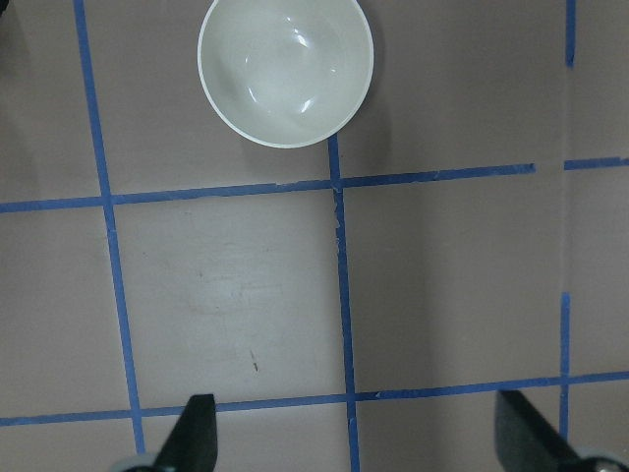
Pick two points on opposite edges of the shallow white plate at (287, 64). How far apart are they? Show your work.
True span ≈ 15.1 cm
Opposite edges: (200, 73), (371, 73)
Span in the image = 371 - 200 = 171 px
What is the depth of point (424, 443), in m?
0.519
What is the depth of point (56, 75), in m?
0.453
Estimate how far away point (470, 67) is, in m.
0.457
